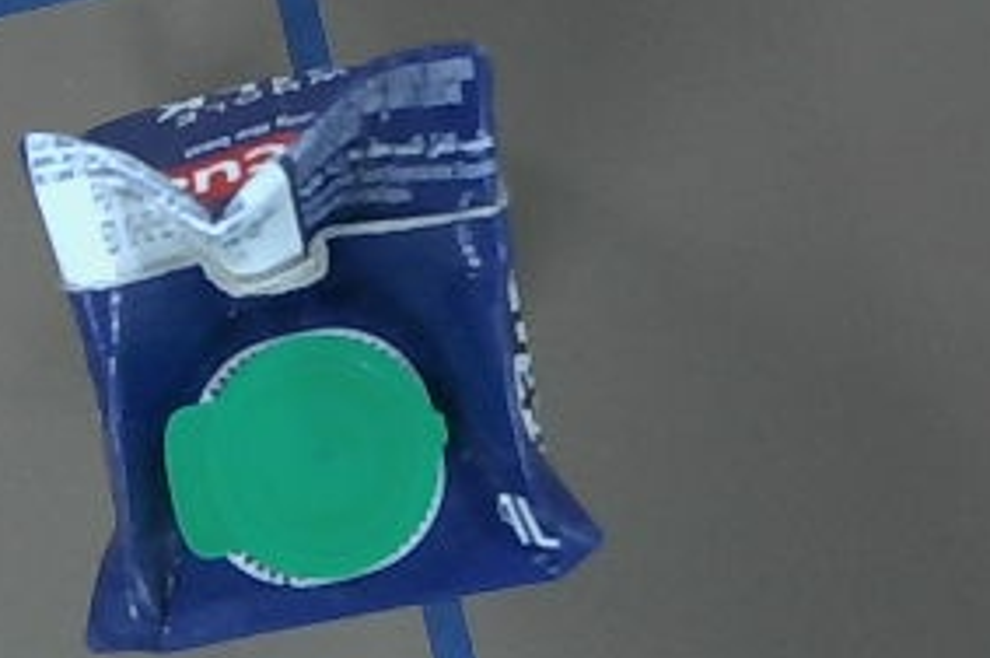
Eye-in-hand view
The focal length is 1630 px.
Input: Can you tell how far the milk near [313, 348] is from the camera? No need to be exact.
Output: 8 inches.
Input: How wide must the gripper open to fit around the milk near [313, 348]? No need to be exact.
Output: 2 inches.
